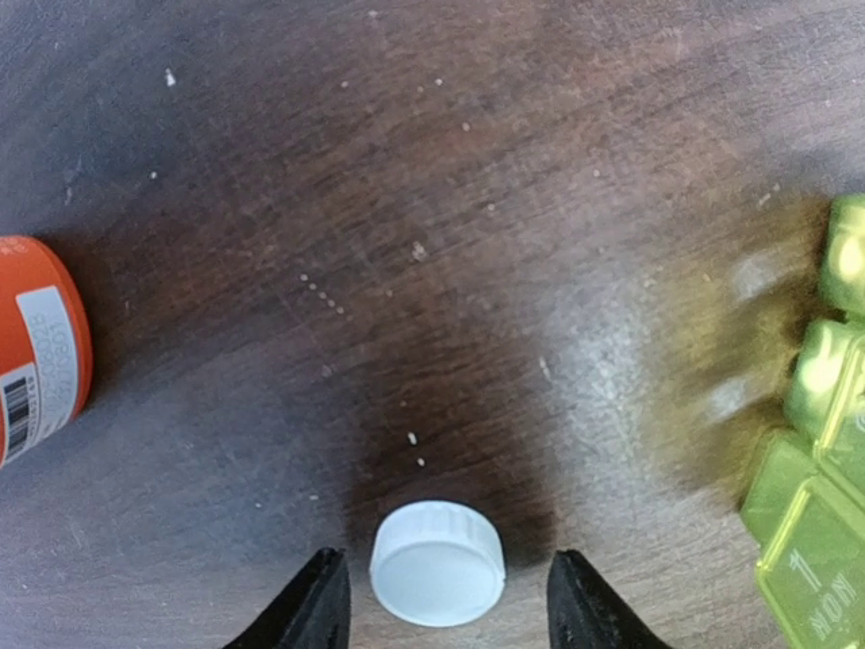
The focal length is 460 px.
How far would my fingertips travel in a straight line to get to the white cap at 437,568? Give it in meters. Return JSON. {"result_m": 0.008}
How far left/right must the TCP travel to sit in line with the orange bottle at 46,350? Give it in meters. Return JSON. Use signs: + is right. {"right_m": -0.087}
